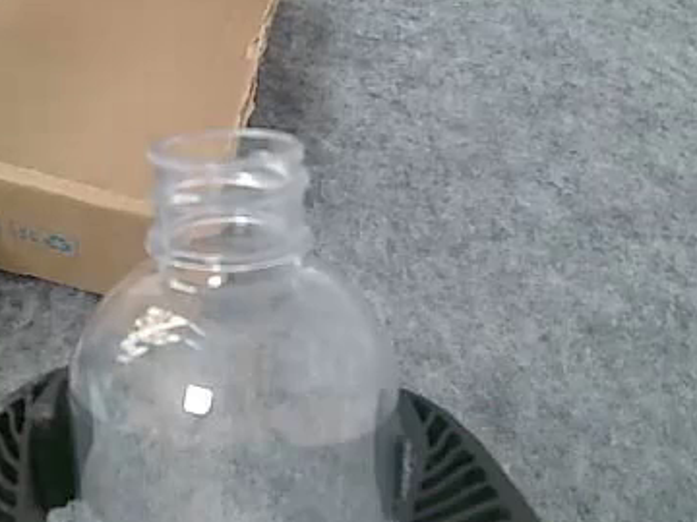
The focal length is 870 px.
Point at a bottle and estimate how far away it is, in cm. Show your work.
Position in the image: (233, 368)
Opposite edges: (79, 436), (394, 419)
Apparent size = sqrt((394 - 79)**2 + (436 - 419)**2) = 315 px
Physical size ~ 4.3 cm
Distance = focal length * physical size / apparent size = 870 * 4.3 / 315 = 11.9 cm
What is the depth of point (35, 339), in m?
0.272
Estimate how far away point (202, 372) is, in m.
0.115
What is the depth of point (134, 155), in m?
0.313
